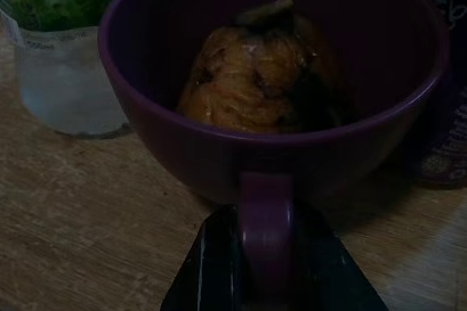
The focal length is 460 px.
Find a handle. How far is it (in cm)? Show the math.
Pixel: (267, 194)
Endpoints: (266, 173), (266, 301)
Apparent size = 301 - 173 = 128 px
Physical size ≈ 2.7 cm
Depth = focal length · physical size / apparent size = 460 · 2.7 / 128 = 9.7 cm
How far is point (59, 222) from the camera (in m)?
0.170
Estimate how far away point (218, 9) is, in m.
0.169
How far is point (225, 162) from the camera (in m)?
0.103
